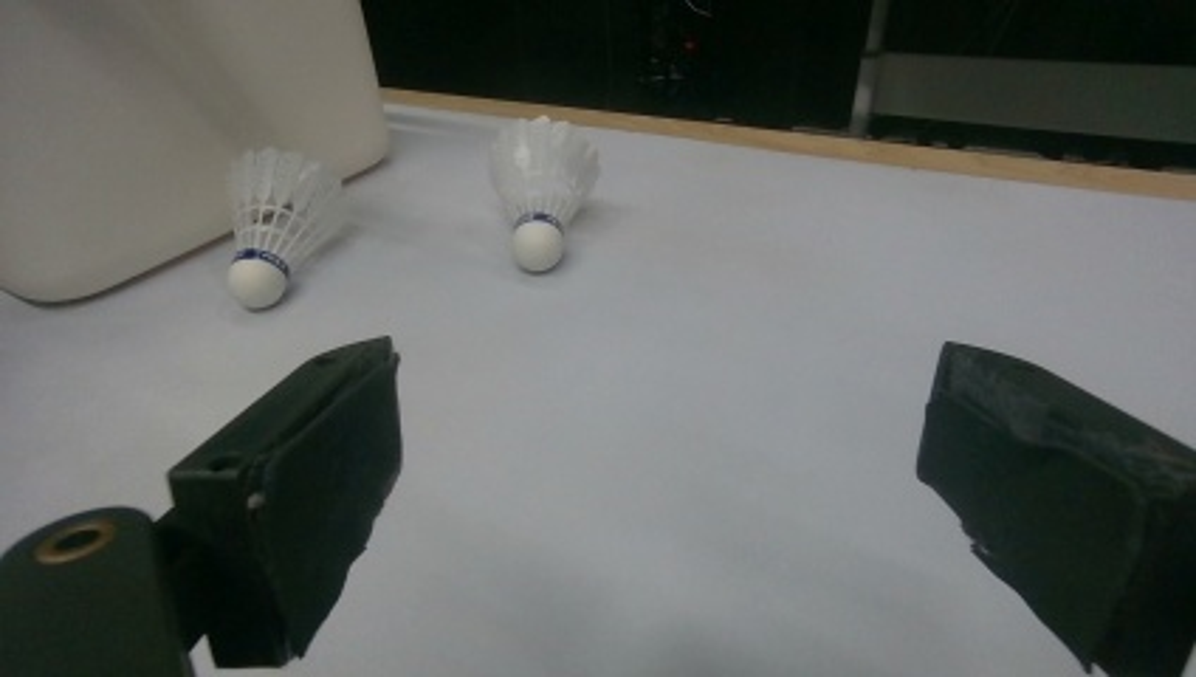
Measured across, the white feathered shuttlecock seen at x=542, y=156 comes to 5.2 cm.
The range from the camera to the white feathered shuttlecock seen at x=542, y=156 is 32.2 cm.
